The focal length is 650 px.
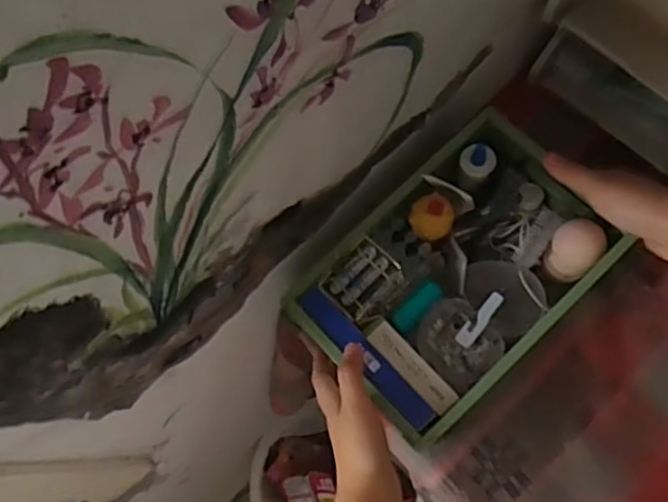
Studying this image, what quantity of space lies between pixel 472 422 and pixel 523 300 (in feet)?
0.40

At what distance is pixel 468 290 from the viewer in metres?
0.57

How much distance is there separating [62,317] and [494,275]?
1.154ft

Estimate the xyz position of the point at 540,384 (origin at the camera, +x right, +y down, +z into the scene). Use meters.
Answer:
(0.185, 0.120, 0.581)

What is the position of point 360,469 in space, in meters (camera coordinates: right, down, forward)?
(0.019, 0.156, 0.459)

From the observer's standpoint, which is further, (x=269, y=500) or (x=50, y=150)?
(x=269, y=500)

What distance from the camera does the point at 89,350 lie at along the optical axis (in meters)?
0.39

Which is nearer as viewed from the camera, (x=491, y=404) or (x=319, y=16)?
(x=319, y=16)

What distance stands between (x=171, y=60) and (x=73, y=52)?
49mm

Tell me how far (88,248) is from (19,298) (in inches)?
1.57

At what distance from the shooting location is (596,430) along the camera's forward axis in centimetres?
56.5

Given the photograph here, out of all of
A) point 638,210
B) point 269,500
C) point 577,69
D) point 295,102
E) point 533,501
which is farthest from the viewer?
point 269,500

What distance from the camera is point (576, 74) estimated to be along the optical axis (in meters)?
0.64

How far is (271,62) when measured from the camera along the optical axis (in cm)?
33.0

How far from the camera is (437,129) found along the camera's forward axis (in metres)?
0.57

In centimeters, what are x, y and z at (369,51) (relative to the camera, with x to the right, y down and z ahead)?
(2.2, -12.3, 39.8)

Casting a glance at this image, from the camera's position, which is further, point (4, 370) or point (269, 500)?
point (269, 500)

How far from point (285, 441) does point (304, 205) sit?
64.2cm

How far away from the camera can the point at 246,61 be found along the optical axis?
1.028ft

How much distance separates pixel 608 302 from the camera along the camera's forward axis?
0.59 metres

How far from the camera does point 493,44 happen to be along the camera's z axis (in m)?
0.56

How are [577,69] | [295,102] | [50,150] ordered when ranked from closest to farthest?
[50,150], [295,102], [577,69]

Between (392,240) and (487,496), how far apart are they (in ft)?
0.79
